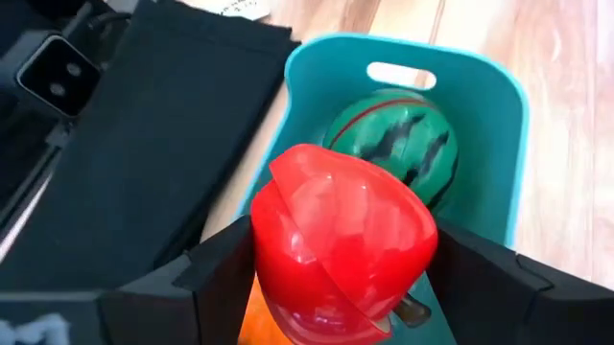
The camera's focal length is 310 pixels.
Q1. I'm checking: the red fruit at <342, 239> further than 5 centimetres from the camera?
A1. Yes

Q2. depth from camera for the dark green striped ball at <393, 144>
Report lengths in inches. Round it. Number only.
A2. 5

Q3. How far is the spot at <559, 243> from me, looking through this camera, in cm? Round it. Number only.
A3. 15

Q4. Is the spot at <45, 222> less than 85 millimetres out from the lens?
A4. No

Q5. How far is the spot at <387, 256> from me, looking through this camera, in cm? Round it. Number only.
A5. 7

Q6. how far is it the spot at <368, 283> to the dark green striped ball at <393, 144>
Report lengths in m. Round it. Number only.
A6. 0.06

